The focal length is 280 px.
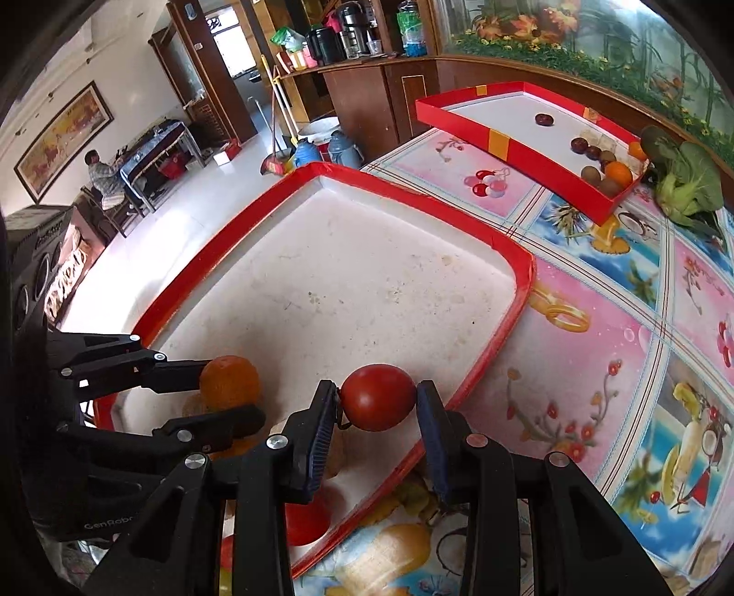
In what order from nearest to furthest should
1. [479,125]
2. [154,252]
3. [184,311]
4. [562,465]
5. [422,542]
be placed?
[562,465]
[422,542]
[184,311]
[479,125]
[154,252]

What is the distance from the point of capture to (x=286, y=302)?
18.4 centimetres

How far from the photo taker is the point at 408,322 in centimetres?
16.4

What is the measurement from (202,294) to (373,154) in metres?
1.508

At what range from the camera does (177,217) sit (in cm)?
203.7

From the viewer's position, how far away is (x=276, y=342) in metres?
0.171

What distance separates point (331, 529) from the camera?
113 millimetres

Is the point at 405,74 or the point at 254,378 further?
the point at 405,74

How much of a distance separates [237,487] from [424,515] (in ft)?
0.315

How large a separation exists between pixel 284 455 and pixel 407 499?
0.266ft

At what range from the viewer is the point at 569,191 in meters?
0.187

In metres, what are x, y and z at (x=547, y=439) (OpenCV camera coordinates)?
(0.091, 0.066, 0.118)

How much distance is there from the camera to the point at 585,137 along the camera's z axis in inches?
8.99

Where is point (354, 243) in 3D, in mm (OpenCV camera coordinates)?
(-15, -52, 200)

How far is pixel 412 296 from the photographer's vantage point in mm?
171

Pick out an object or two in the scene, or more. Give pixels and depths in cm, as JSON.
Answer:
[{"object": "worktop", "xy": [597, 320], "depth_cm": 14.2}, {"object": "tomato", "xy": [379, 397], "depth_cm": 10.7}]

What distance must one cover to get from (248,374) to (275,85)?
78.96 inches

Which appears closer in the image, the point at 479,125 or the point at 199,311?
the point at 199,311
